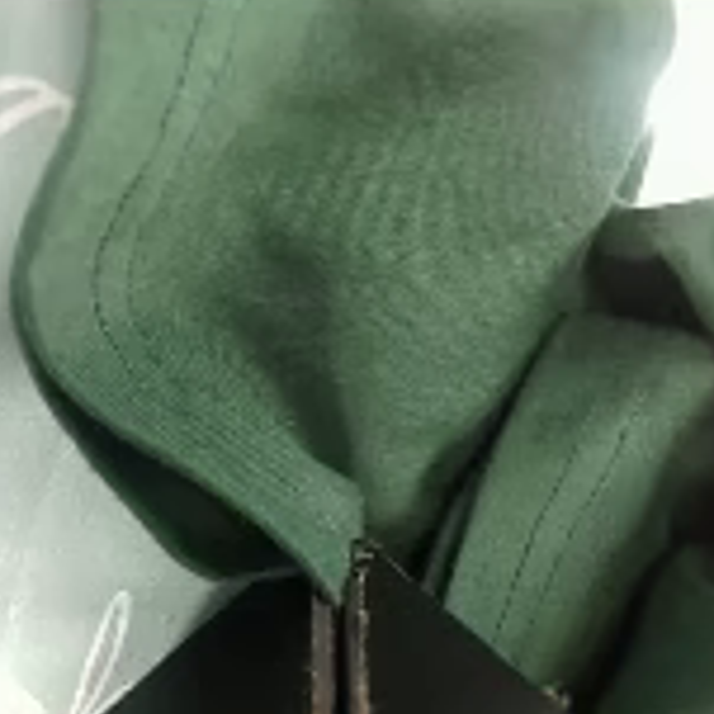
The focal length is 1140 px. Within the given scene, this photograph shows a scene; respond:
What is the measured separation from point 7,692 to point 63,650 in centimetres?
1.1

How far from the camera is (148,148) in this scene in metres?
0.146

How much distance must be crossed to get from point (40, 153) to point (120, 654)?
0.317 feet

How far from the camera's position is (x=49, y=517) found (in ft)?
0.559

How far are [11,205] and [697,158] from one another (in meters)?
0.206

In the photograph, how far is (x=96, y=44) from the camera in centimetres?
14.0

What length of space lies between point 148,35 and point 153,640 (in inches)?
4.36

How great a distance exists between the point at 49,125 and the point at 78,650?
3.63 inches

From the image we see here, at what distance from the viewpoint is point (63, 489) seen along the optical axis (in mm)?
170

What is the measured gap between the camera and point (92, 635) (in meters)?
0.191

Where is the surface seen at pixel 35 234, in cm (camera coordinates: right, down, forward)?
(-3.9, -1.5, 14.0)

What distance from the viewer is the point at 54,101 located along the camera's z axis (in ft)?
0.459

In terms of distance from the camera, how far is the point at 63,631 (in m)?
0.184

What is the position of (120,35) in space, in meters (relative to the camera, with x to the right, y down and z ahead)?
(-0.029, -0.040, 0.142)

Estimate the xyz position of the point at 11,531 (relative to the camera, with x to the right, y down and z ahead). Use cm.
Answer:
(-5.1, 2.6, 16.5)

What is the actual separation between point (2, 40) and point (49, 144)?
1.5 cm

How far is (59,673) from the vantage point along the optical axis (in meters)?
0.188

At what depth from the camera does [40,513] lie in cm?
16.9
